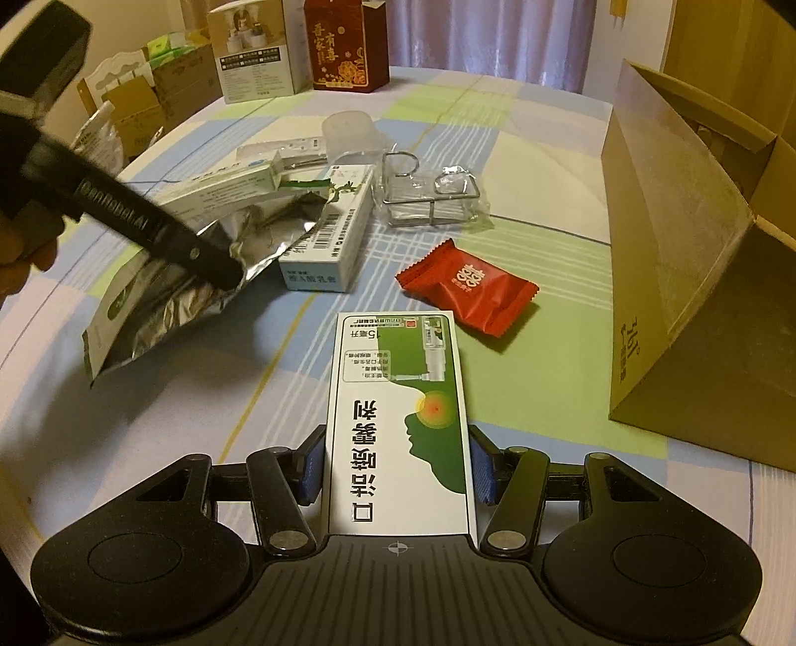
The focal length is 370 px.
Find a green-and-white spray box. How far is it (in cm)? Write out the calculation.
Position in the image: (398, 423)
Opposite edges: (327, 428), (467, 428)
Size in pixels = 467 - 327 = 140 px
Physical size ≈ 4.8 cm
Depth = focal length × physical size / size in pixels = 370 × 4.8 / 140 = 12.7 cm
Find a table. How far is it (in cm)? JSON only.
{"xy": [523, 119], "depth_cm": 39.4}
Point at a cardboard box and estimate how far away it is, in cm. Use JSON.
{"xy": [697, 278], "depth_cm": 10.1}
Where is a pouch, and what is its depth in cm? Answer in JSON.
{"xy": [164, 288], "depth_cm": 16.8}
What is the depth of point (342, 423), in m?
0.125
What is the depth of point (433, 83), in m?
0.480
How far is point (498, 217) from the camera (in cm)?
26.9
